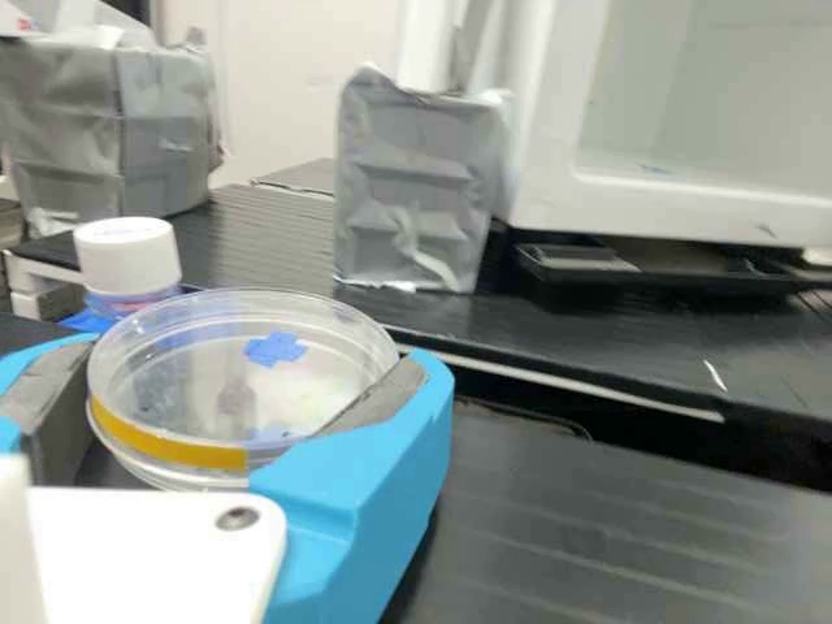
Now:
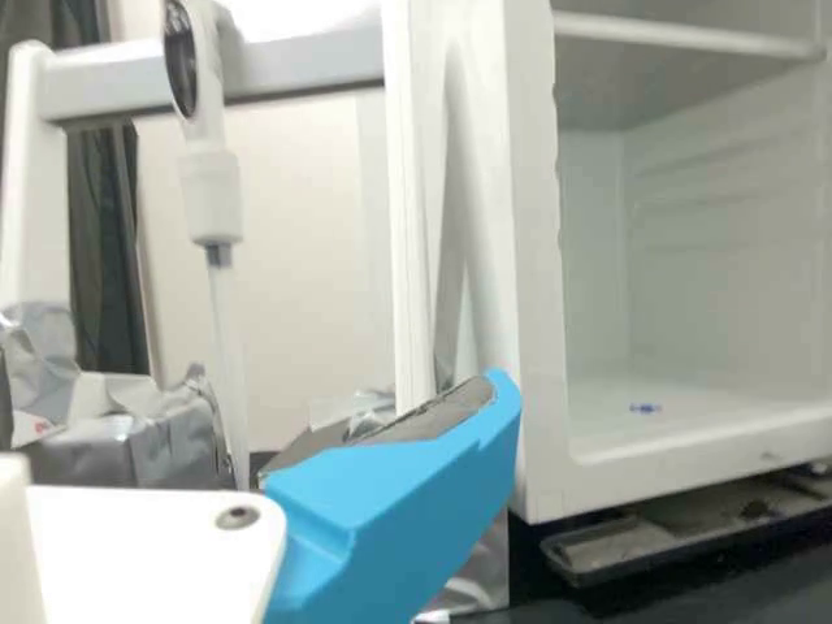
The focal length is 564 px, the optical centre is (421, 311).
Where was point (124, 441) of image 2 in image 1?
[110, 52]
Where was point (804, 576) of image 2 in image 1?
[755, 325]
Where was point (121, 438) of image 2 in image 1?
[108, 48]
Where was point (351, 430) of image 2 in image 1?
[352, 81]
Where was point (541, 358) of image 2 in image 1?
[572, 49]
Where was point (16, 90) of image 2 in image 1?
out of view
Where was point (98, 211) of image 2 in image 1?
out of view
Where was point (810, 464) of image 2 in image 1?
[801, 250]
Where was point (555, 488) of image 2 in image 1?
[546, 198]
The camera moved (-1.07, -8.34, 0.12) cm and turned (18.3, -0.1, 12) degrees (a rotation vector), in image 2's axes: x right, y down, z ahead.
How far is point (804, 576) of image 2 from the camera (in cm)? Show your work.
Match in image 1: (755, 325)
Lens distortion: small
Corrected for the turn = (755, 325) rotated by (-18.3, 0.1, -12) degrees = (785, 436)
Parallax in y = 436 − 576 = -140 px
Pixels from centre = 436 − 311 = 125 px
Depth = (focal length × move down − pixels from centre × move ahead) ÷ parallax = (564 × (-8.34) − 125 × 0.12) ÷ (-140) = (-4703.76 − 15) ÷ (-140) = -4718.76 ÷ (-140) = 33.7 cm
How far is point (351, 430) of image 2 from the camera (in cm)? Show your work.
Match in image 1: (352, 81)
Lens distortion: small
Corrected for the turn = (352, 81) rotated by (-18.3, 0.1, -12) degrees = (333, 289)
Parallax in y = 289 − 430 = -141 px
Pixels from centre = 289 − 311 = -22 px
Depth = (focal length × move down − pixels from centre × move ahead) ÷ parallax = (564 × (-8.34) − (-22) × 0.12) ÷ (-141) = (-4703.76 − (-2.64)) ÷ (-141) = -4701.12 ÷ (-141) = 33.3 cm
